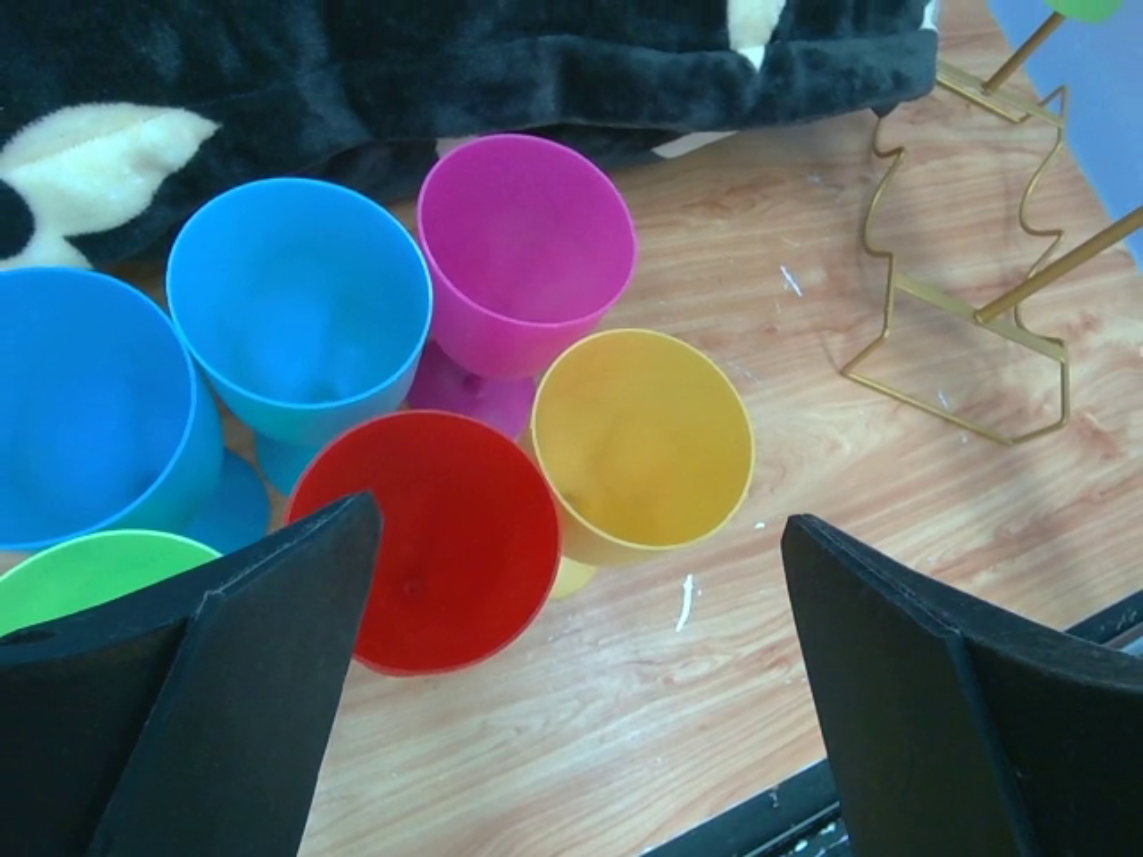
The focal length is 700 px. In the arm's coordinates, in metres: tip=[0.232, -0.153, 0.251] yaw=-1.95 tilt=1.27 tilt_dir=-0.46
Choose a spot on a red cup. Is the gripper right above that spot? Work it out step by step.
Red cup: pixel (438, 507)
Going straight down, the gripper lands at: (496, 597)
Offset right in the image ≈ -0.023 m
Offset up in the image ≈ 0.036 m
Image right, in the arm's axes = (cos(yaw), sin(yaw)) = (cos(-1.95), sin(-1.95)) = (-0.370, -0.929)
Image up, in the arm's axes = (-sin(yaw), cos(yaw)) = (0.929, -0.370)
Move = offset right × image right + offset up × image up = -0.023 × (-0.370, -0.929) + 0.036 × (0.929, -0.370) = (0.042, 0.008) m
New position = tip + move = (0.232, -0.153) + (0.042, 0.008) = (0.274, -0.145) m
Length of the move = √(0.042² + 0.008²) = 0.043 m
Lined up (within 0.02 m)? 0.043 ≥ 0.02, so no
